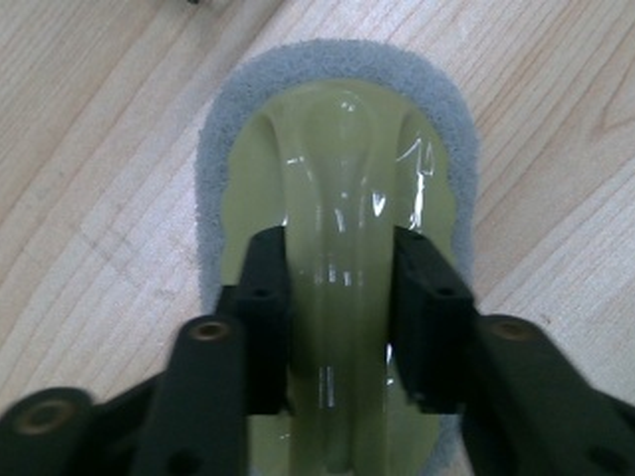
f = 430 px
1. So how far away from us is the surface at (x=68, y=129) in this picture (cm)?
13.9 cm or so.
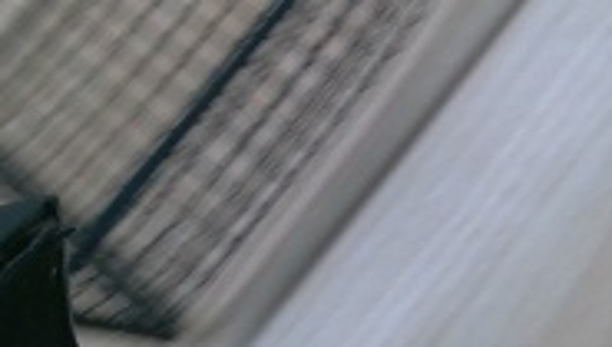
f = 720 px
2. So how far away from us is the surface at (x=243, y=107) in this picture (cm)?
24.1 cm or so.
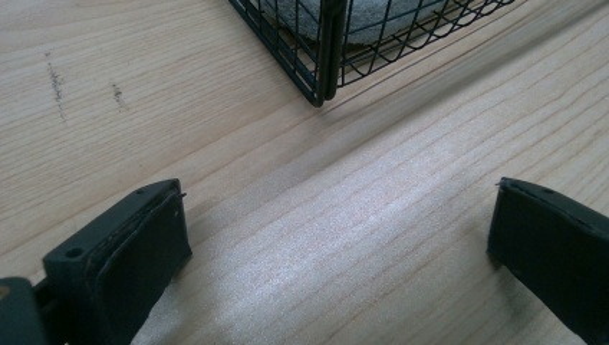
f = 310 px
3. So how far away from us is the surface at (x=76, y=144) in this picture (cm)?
11.3 cm or so.
